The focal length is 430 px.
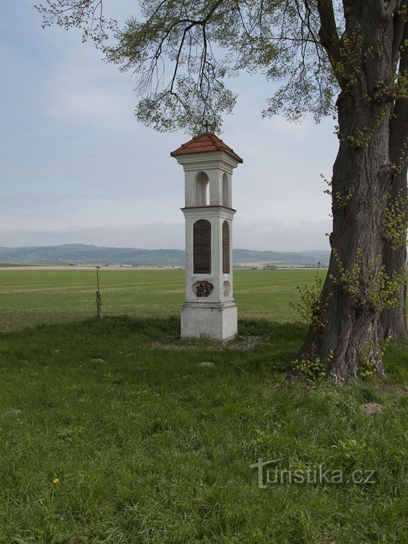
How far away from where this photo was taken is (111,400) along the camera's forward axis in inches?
214

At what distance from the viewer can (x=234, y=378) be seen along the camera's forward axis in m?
6.36

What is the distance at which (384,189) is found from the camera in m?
6.27

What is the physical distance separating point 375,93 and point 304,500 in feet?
17.4

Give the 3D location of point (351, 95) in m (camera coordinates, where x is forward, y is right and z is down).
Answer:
(6.21, 2.13, -2.56)

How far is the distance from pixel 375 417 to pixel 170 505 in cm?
269

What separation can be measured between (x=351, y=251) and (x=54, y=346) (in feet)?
21.2

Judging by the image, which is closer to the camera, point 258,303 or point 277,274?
point 258,303

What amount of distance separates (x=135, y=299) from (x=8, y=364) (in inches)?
795

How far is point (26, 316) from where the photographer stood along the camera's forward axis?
57.2ft

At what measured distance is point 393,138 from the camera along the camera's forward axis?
880 centimetres

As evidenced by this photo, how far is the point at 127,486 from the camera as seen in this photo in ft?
11.2

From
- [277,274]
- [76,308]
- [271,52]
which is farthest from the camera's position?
[277,274]

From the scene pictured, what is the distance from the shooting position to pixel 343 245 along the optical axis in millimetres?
6258

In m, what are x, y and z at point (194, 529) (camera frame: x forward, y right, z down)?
(2.96, -0.07, 1.77)

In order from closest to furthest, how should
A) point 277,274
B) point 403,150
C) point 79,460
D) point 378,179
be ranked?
point 79,460, point 378,179, point 403,150, point 277,274

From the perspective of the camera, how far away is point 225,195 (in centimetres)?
1154

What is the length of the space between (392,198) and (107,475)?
7670 mm

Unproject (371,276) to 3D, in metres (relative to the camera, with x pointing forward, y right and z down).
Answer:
(6.05, 2.36, 0.06)

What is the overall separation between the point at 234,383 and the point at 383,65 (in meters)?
4.97

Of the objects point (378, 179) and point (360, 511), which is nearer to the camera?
point (360, 511)

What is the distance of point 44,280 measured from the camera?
5988cm

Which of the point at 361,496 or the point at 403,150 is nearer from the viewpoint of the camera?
the point at 361,496
